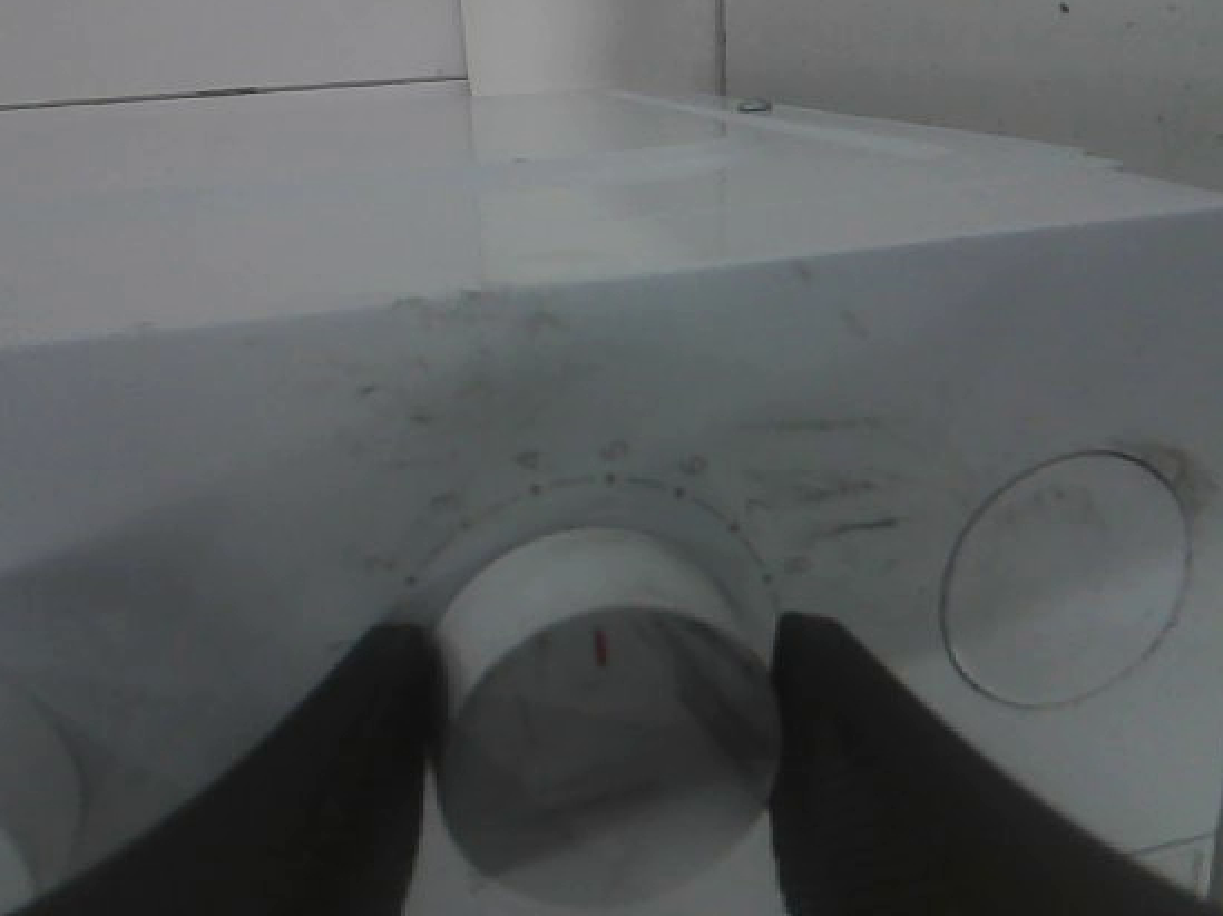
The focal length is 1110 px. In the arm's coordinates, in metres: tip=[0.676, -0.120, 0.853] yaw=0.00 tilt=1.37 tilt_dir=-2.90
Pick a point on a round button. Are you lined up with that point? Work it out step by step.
Round button: pixel (1063, 578)
Where the gripper would land if it went straight down: (589, 697)
Offset right in the image ~ -0.009 m (as if seen from straight overhead; perspective puts the point's pixel right of the landing spot)
Offset up in the image ~ -0.002 m
Image right, in the arm's axes = (cos(yaw), sin(yaw)) = (cos(0.00), sin(0.00)) = (1.000, 0.000)
Image up, in the arm's axes = (-sin(yaw), cos(yaw)) = (0.000, 1.000)
Move = offset right * image right + offset up * image up = -0.009 * (1.000, 0.000) + (-0.002) * (0.000, 1.000) = (-0.009, -0.002) m
Goal = tip + move = (0.676, -0.120) + (-0.009, -0.002) = (0.667, -0.122) m
Length of the move = sqrt((-0.009)**2 + (-0.002)**2) = 0.009 m
Lined up (within 0.02 m)? 0.009 < 0.02, so yes
